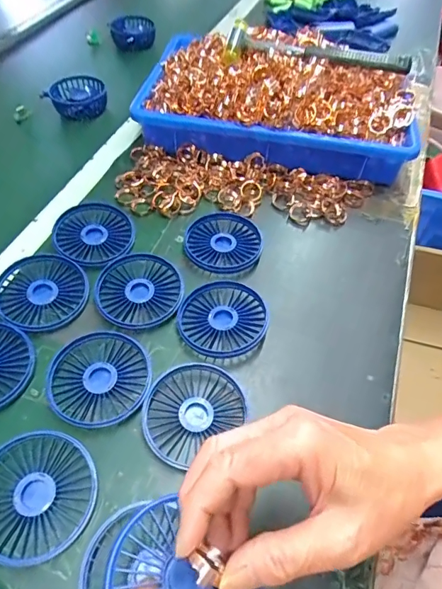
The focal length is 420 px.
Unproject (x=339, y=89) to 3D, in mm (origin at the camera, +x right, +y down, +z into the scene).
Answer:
(151, -260, 533)

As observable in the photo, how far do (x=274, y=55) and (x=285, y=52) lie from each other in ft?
0.04

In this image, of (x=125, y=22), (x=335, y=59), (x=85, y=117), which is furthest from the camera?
(x=125, y=22)

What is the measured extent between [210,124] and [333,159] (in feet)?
0.53

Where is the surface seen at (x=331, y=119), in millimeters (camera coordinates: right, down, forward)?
(135, -215, 516)

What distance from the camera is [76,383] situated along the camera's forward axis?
36.8cm

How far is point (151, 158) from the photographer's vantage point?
0.56 meters

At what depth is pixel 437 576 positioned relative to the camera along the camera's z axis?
22.0cm

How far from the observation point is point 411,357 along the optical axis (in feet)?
2.68

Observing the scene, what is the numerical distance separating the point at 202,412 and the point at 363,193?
0.35 metres

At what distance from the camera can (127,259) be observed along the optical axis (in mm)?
446

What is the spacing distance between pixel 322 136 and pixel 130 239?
0.865 feet

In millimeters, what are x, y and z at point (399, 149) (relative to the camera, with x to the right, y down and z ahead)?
(214, -175, 505)

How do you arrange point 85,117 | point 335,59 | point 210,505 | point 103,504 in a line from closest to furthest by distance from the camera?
point 210,505, point 103,504, point 335,59, point 85,117

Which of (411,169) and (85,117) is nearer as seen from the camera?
(411,169)

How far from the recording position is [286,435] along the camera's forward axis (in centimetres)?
21.8

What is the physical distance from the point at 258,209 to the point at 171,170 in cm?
12.8

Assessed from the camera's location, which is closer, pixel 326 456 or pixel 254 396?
pixel 326 456

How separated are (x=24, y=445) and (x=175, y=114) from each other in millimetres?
417

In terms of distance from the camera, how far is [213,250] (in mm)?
469

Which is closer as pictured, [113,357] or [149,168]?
[113,357]

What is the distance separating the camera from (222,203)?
1.689ft

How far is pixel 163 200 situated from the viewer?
1.693ft
